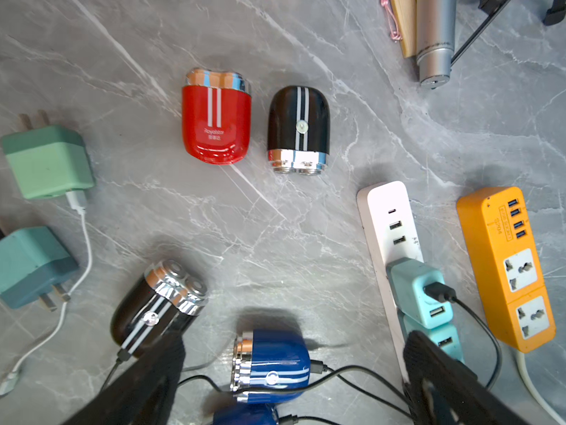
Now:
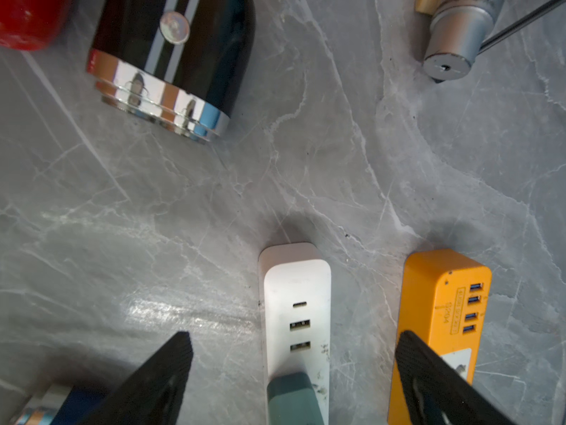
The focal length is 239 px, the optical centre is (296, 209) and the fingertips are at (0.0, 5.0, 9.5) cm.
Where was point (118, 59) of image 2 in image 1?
[282, 149]
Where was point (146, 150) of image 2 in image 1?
[287, 189]
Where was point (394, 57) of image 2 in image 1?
[401, 86]
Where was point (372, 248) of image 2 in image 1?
[429, 204]
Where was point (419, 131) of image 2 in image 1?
[432, 120]
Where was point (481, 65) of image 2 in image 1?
[458, 65]
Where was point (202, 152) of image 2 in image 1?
[313, 180]
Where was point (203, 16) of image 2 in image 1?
[311, 115]
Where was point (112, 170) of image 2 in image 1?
[275, 206]
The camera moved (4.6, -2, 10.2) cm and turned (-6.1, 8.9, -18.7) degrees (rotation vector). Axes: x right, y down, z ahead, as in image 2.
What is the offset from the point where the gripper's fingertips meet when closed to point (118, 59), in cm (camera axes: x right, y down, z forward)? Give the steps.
In image 1: (282, 149)
Lens distortion: small
Corrected for the turn = (282, 149) rotated by (6.1, -8.9, 18.7) degrees = (269, 113)
Parallax in x = 269 - 118 = 151 px
Pixels from centre = 269 - 296 = -27 px
Depth = (focal length · move right - pixels from centre · move ahead) / parallax = (239 · 4.6 - (-27) · 10.2) / 151 = (1099.4 - (-275.4)) / 151 = 1374.8 / 151 = 9.1 cm
Right of the camera ≈ -6.8 cm
Down from the camera ≈ -5.4 cm
From the fingertips = (right, down, depth) - fingertips = (-6.8, -5.4, 9.1) - (0.0, 5.0, 9.5) = (-6.8, -10.4, -0.4) cm
If I closed now, would that point be between the fingertips? no
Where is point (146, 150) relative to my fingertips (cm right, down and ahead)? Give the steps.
In image 1: (287, 189)
Lens distortion: small
Corrected for the turn = (287, 189) rotated by (6.1, -8.9, 18.7) degrees = (261, 155)
Parallax in x = 261 - 146 = 115 px
Pixels from centre = 261 - 296 = -35 px
Depth = (focal length · move right - pixels from centre · move ahead) / parallax = (239 · 4.6 - (-35) · 10.2) / 115 = (1099.4 - (-357)) / 115 = 1456.4 / 115 = 12.7 cm
Right of the camera ≈ -8.0 cm
Down from the camera ≈ -2.9 cm
From the fingertips = (right, down, depth) - fingertips = (-8.0, -2.9, 12.7) - (0.0, 5.0, 9.5) = (-8.0, -7.9, 3.2) cm
If I closed now, would that point be between the fingertips? no
